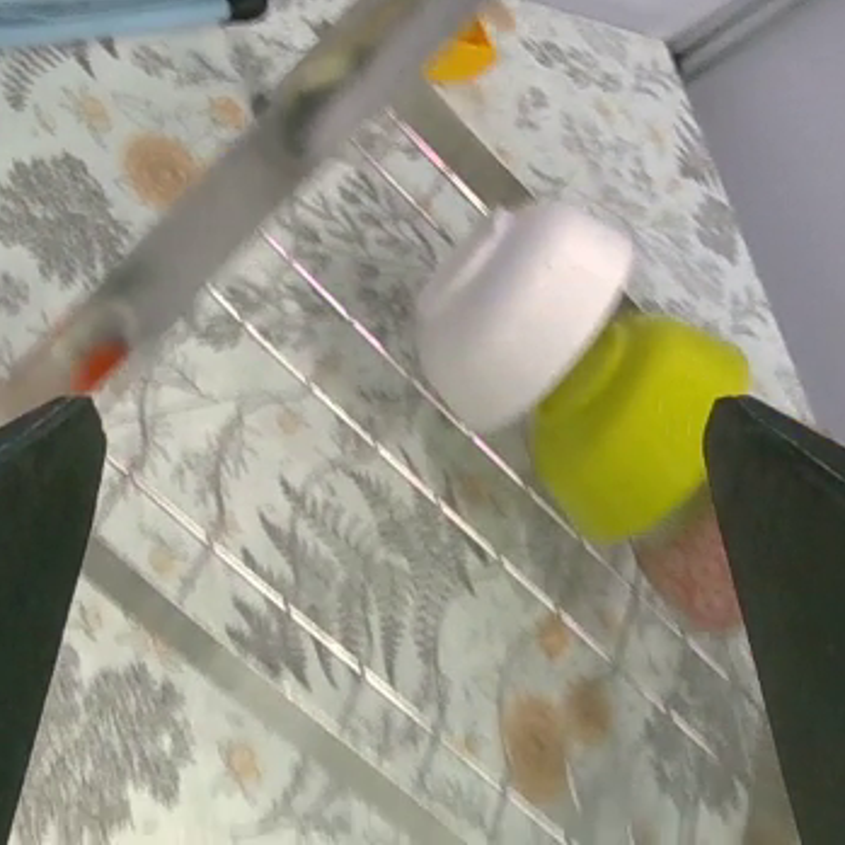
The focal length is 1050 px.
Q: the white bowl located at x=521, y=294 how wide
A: approx. 0.097 m
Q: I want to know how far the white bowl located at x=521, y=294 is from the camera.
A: approx. 0.412 m
